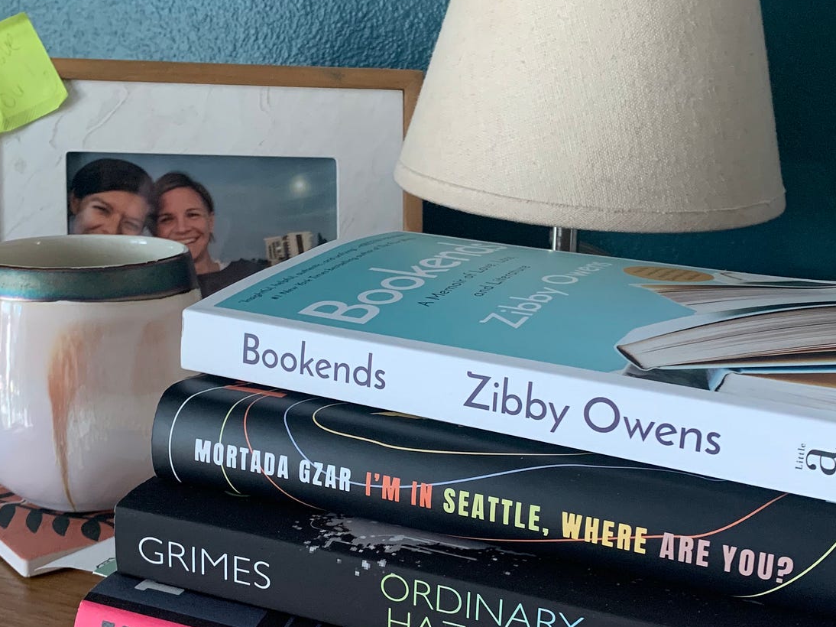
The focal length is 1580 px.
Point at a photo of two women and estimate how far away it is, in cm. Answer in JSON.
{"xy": [205, 205], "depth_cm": 78.0}
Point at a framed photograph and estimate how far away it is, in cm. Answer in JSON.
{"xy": [202, 160], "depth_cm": 77.5}
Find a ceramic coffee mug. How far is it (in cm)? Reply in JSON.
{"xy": [57, 362], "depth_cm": 60.9}
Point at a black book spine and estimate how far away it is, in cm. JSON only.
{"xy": [550, 500], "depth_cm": 49.6}
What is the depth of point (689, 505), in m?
0.484
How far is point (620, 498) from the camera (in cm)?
48.9
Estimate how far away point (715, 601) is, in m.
0.490
